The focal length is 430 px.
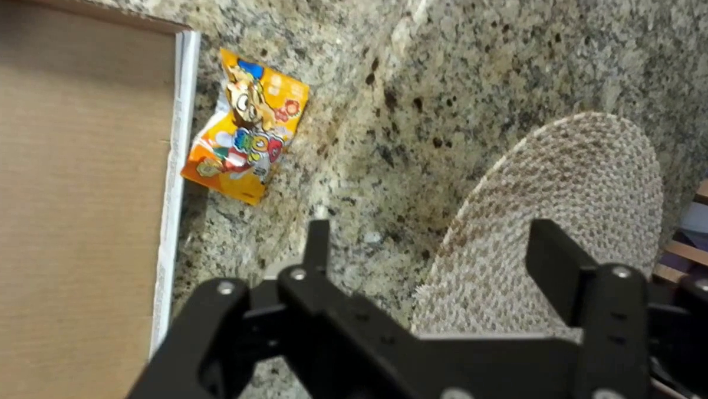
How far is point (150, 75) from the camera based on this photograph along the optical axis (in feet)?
1.05

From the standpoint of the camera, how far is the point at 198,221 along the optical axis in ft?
1.22

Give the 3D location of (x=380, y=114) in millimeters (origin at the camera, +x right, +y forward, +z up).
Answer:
(18, 294, 58)

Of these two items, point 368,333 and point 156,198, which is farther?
point 156,198

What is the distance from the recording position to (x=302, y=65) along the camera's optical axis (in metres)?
0.38

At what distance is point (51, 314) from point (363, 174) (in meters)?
0.26

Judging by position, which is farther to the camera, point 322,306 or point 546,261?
point 546,261

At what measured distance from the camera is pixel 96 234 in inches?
13.11

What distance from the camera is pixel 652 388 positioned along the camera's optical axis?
2.86 inches

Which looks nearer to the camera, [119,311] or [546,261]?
[546,261]

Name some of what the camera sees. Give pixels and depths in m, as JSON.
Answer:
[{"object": "orange snack packet", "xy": [247, 130], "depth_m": 0.334}]

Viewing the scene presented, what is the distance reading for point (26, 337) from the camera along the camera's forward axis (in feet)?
1.08

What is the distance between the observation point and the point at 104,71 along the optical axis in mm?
307

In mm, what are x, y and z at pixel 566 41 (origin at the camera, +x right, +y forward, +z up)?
(179, 363, 133)

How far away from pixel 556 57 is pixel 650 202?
0.26 metres

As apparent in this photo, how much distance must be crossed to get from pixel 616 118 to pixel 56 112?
0.48 metres

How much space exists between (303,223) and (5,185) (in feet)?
0.68

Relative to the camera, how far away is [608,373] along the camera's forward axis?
0.245 feet
